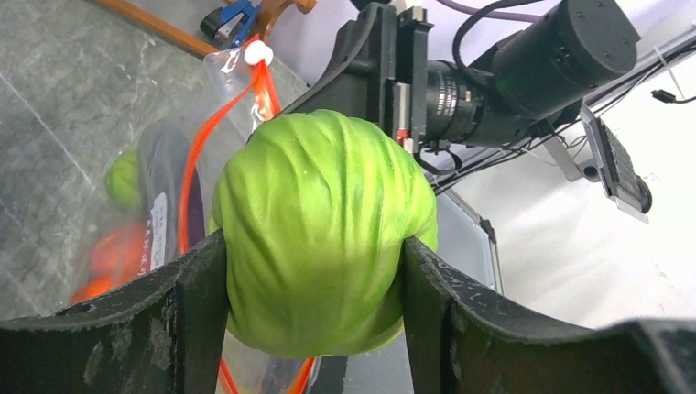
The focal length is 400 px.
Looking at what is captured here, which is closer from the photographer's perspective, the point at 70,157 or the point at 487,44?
the point at 70,157

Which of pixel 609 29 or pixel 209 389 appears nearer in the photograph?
pixel 209 389

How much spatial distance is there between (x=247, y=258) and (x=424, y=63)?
0.177m

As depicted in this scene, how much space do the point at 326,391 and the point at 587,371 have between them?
1.570 ft

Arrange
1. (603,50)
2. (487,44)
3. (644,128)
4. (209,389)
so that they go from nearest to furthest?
(209,389)
(603,50)
(487,44)
(644,128)

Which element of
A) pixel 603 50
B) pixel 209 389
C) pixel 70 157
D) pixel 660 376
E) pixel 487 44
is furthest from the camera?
pixel 487 44

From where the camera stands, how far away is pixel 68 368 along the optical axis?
0.054 meters

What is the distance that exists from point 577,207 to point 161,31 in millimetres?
1197

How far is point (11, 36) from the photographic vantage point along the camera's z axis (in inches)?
15.83

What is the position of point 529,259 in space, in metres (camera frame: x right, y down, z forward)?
(0.645, 0.223, 1.424)

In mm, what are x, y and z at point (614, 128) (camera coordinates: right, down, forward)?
(651, -167, 975)

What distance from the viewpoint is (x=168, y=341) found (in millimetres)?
85

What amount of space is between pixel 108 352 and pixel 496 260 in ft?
3.492

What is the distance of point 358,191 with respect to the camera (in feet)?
0.408

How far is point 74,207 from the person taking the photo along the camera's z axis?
0.371 metres

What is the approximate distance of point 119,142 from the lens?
0.436m

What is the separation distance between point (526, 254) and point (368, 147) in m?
1.428

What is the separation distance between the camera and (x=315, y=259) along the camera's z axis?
0.389ft

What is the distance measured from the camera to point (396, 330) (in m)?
0.136

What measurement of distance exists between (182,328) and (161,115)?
46.6 centimetres

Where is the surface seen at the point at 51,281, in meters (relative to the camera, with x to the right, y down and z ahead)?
(-0.256, 0.073, 0.330)

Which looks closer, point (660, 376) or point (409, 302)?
point (660, 376)

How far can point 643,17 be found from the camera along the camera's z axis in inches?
26.19
